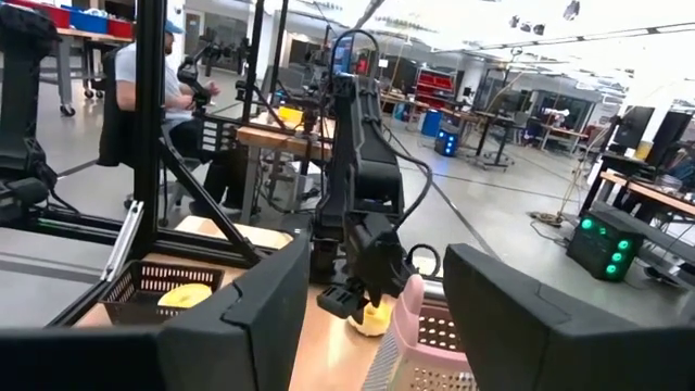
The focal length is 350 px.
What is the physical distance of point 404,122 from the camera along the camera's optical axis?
616.5 cm

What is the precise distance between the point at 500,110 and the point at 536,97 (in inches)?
22.73

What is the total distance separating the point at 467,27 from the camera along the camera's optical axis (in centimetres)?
505.0

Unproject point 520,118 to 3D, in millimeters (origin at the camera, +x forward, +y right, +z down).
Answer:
(5520, 2757, -1159)

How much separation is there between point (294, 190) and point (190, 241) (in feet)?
6.791

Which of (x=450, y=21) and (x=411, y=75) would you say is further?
(x=411, y=75)

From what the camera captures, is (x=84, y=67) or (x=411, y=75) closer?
(x=84, y=67)

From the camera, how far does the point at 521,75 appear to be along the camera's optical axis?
542.9cm

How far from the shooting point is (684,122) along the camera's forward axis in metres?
3.078

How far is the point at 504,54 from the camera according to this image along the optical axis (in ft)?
17.440

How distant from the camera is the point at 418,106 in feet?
19.554

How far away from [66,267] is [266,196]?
127.8cm

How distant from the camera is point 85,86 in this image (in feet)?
14.935

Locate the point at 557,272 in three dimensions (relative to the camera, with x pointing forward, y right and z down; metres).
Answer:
(3.035, 1.840, 0.690)

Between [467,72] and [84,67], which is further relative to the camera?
[467,72]

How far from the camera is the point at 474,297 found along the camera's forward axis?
0.084 meters

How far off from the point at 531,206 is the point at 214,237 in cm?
477.5

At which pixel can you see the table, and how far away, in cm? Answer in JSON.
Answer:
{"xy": [280, 140], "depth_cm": 186.6}
